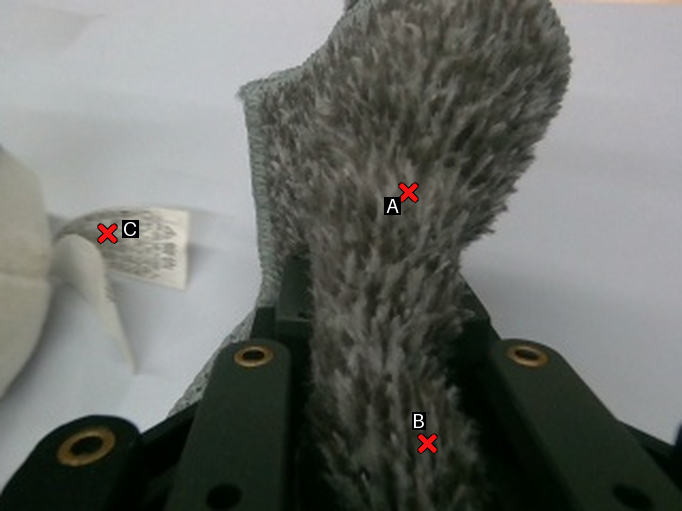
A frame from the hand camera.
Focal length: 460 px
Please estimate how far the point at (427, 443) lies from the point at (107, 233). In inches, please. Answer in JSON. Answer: {"answer_in": 7.8}
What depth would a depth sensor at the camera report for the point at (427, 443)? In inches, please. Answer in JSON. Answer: {"answer_in": 2.6}
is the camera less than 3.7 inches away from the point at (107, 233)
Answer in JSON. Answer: {"answer": false}
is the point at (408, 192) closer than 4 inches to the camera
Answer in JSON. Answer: {"answer": true}
